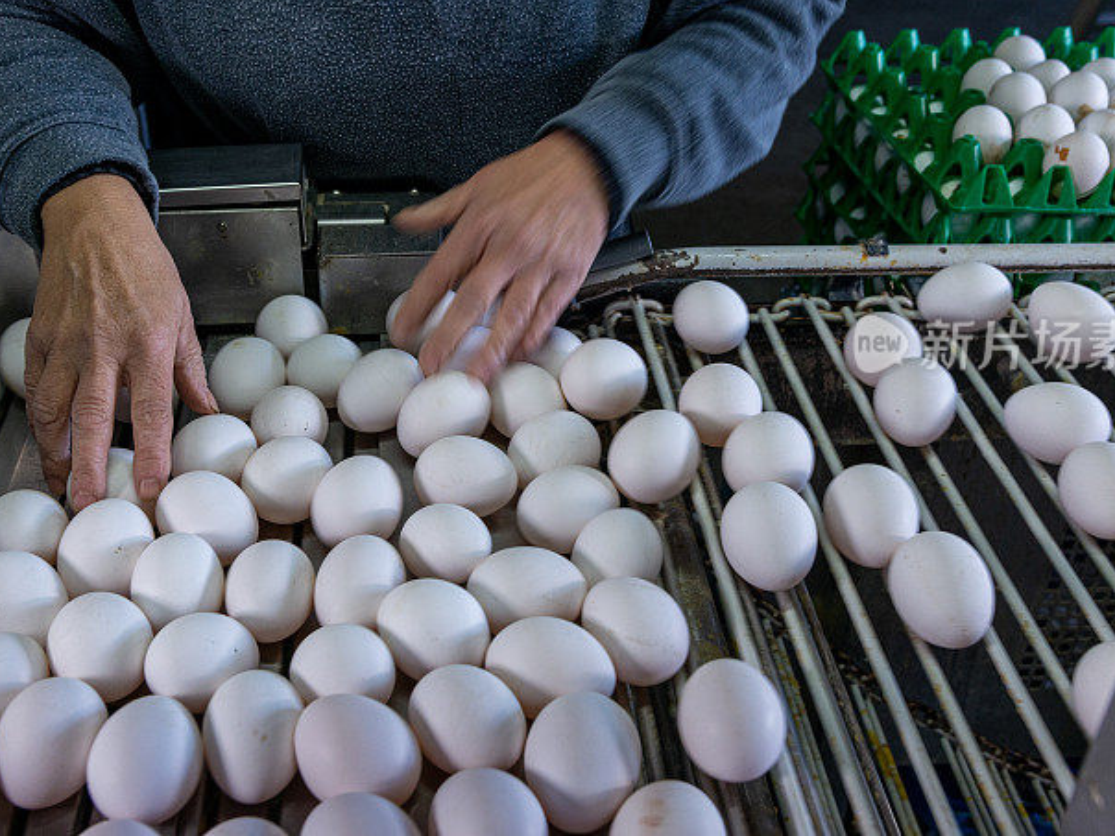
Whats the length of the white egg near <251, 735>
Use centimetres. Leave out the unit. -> 5.3
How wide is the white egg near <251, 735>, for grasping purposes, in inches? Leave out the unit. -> 1.4
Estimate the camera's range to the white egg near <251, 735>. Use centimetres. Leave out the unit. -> 61.6
